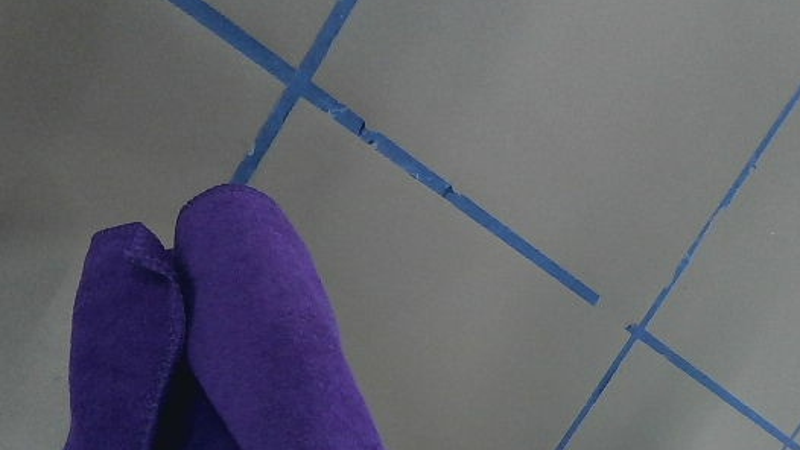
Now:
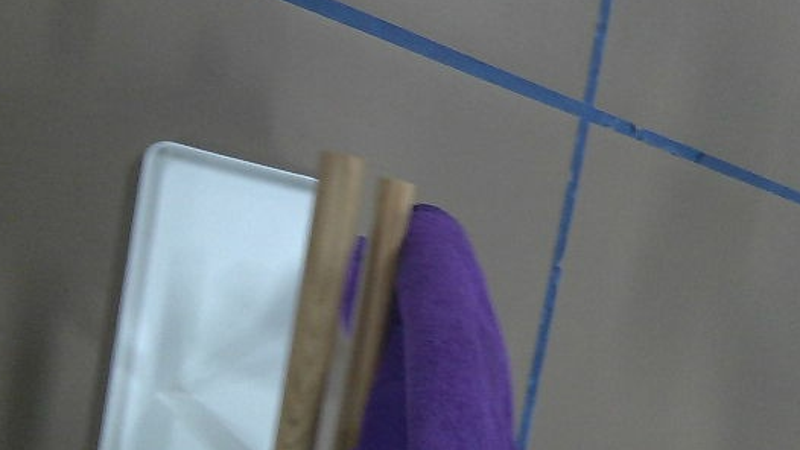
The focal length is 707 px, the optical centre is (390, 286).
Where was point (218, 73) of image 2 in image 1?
out of view
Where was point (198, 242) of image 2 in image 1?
out of view
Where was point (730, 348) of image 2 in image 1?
[426, 411]
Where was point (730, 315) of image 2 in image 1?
[437, 376]
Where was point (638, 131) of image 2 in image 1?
[368, 132]
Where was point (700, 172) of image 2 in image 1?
[442, 208]
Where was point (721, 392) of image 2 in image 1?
out of view
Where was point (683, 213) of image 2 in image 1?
[406, 246]
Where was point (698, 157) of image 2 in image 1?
[446, 190]
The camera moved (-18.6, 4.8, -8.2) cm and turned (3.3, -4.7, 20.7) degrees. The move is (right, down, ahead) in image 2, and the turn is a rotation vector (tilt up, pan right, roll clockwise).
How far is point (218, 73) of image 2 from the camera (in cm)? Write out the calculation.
Match in image 1: out of view, so can't triangulate
Depth by eye ≈ 35.0 cm
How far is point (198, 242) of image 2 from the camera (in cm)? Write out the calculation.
Match in image 1: out of view, so can't triangulate
Depth by eye ≈ 35.4 cm
